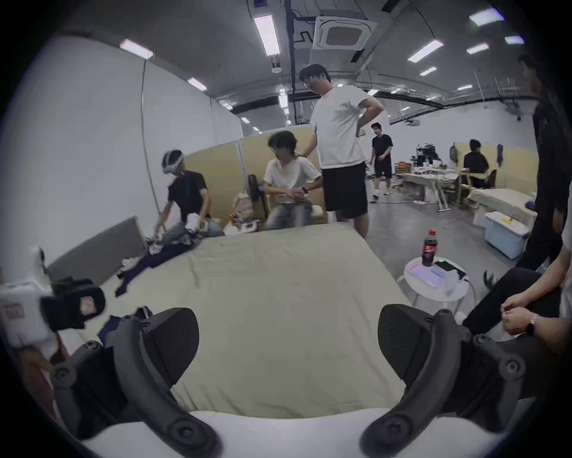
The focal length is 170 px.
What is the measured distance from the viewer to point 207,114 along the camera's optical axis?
9.912 ft

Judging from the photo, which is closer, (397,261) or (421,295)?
(421,295)

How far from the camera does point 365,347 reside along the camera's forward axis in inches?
13.18

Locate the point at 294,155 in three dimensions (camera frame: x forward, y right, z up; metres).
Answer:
(1.524, 0.080, 0.705)

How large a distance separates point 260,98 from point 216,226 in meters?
6.442

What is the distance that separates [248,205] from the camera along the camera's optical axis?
2.156 meters

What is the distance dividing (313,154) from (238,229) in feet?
4.143

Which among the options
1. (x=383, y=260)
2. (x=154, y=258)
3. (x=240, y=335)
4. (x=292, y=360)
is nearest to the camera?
(x=292, y=360)

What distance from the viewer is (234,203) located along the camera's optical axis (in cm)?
216.9

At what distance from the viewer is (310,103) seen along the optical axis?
18.445ft

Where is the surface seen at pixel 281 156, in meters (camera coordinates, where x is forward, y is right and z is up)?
(1.473, -0.038, 0.666)

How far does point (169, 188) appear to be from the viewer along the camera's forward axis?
145.6 centimetres

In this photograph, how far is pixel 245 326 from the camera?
0.473 m

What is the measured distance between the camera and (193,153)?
2008 mm

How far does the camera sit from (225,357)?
0.365 metres

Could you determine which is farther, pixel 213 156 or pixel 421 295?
pixel 213 156

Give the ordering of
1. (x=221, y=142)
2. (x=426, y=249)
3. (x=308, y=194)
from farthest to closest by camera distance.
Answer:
1. (x=221, y=142)
2. (x=308, y=194)
3. (x=426, y=249)

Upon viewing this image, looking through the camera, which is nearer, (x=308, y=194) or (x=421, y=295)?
(x=421, y=295)

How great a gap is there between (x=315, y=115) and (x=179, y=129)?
230.9 centimetres

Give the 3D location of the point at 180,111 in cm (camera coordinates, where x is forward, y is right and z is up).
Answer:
(209.1, -181.9, 204.5)

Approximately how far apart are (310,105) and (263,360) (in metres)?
7.631

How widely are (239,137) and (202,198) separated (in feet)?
15.113

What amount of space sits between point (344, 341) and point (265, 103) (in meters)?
7.362
